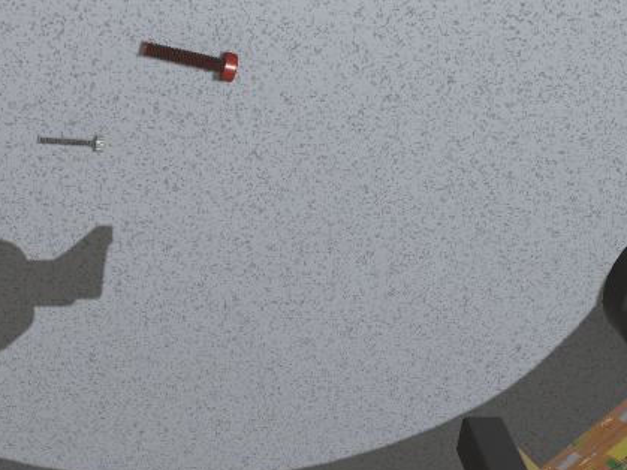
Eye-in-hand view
Input: What's the distance to the bolt at pixel column 196, row 59 from the camera position?
Options: 30.0 cm | 58.7 cm
Output: 30.0 cm
Input: Going by depth from the camera, is pixel column 591, row 225 the nearer one relative to pixel column 129, row 0?
Options: No | Yes
Output: No
Input: Tell me how far into the scene pixel column 407, row 47 sits, measured from the camera.
Options: 64.6 cm | 45.8 cm | 32.5 cm
Output: 32.5 cm
Input: What distance is there between pixel column 288, row 439 and the bolt at pixel column 196, row 59?
Options: 5.6 cm | 11.3 cm | 22.7 cm
Output: 22.7 cm
Input: Measure pixel column 129, row 0 to pixel column 276, row 285, straight line.
Options: 53.3 cm | 15.0 cm | 28.3 cm | 100.3 cm
Output: 15.0 cm
